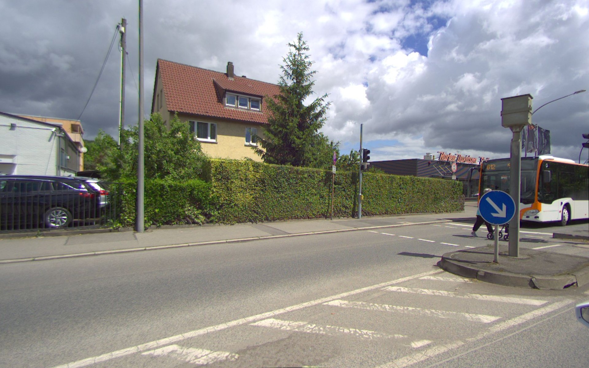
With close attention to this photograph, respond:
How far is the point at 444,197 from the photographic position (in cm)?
1862

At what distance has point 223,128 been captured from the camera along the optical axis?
23.8 m

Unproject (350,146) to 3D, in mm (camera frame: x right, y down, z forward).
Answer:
(4777, -3395, 26932)

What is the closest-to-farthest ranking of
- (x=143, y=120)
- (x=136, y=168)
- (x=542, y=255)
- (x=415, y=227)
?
(x=542, y=255) < (x=136, y=168) < (x=143, y=120) < (x=415, y=227)

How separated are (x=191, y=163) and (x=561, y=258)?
9951 mm

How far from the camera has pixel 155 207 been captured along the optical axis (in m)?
9.26

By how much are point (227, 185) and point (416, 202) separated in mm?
11358

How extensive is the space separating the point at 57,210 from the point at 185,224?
350 centimetres

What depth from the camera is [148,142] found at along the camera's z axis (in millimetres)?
9412

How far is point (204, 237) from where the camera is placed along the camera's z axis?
8357mm

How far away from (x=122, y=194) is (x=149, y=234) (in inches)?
58.7

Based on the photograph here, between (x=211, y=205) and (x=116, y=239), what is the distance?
3247 mm

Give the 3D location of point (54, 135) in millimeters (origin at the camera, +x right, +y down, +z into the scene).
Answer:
(-19373, -3919, 24133)

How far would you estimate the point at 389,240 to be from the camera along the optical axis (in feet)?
27.6

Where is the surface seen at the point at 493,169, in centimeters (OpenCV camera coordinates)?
(918, -73, 1411)

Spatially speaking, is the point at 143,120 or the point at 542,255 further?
the point at 143,120

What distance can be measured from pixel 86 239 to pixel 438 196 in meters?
17.4

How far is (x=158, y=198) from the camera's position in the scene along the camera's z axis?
366 inches

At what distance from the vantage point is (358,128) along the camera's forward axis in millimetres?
14077

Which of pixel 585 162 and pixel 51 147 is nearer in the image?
pixel 585 162

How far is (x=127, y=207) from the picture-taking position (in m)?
8.87

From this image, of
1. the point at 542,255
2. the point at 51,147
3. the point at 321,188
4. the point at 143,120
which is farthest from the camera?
the point at 51,147

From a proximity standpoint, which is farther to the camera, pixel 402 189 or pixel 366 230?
pixel 402 189
